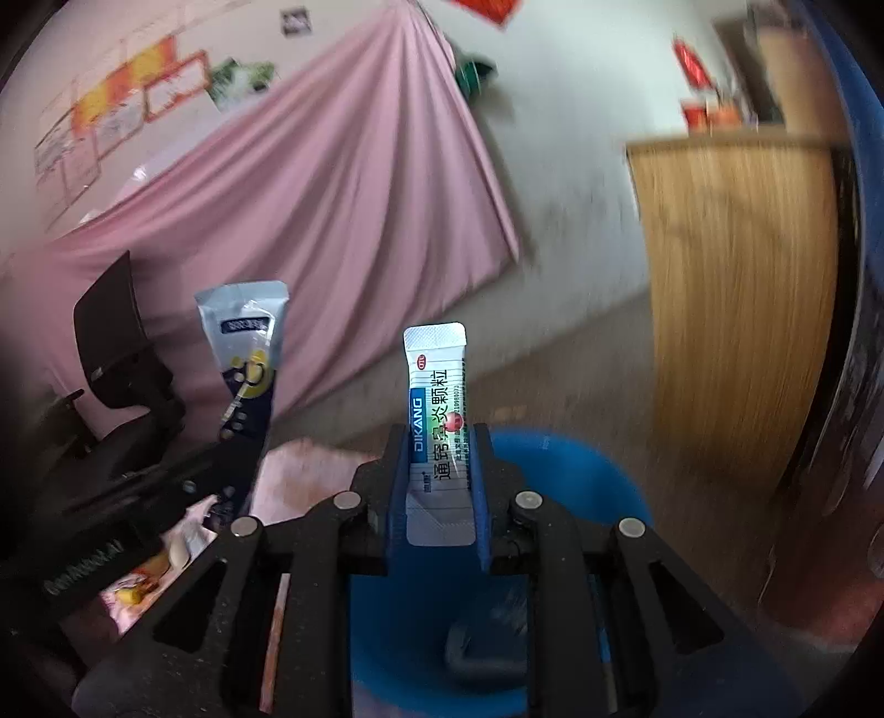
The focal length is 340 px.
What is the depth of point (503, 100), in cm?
100.9
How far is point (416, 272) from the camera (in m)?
1.045
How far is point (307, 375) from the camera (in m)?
1.034
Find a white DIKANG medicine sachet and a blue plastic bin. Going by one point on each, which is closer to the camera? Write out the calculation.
White DIKANG medicine sachet: pixel (437, 502), depth ~ 10.3 cm
Blue plastic bin: pixel (403, 614), depth ~ 27.9 cm
Compare the depths: 10.3 < 27.9
Answer: white DIKANG medicine sachet
